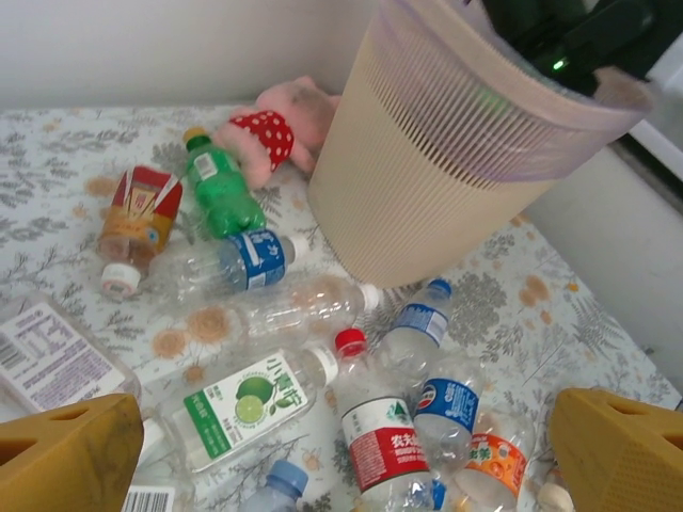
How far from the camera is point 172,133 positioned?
0.546 m

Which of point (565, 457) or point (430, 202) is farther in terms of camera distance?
point (430, 202)

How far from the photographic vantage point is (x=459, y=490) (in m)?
0.410

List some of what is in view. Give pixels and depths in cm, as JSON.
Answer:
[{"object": "worktop", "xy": [64, 181], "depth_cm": 44.5}]

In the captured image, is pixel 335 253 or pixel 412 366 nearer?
pixel 412 366

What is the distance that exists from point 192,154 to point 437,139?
277mm

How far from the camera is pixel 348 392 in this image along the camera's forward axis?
15.74 inches

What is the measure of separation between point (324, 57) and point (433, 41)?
0.432 metres

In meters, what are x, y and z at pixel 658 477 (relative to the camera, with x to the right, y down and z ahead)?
(0.049, 0.033, 0.063)

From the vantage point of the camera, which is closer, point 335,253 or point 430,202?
point 430,202

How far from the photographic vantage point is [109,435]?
0.273 feet

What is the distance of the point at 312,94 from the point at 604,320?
58.7cm

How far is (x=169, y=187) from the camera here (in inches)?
16.66

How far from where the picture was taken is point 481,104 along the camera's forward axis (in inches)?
12.67

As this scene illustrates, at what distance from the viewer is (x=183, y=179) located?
505 millimetres

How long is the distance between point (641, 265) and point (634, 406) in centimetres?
86.0

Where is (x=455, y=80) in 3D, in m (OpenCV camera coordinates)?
(0.093, -0.138, 0.328)

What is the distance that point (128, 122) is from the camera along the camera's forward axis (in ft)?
1.736
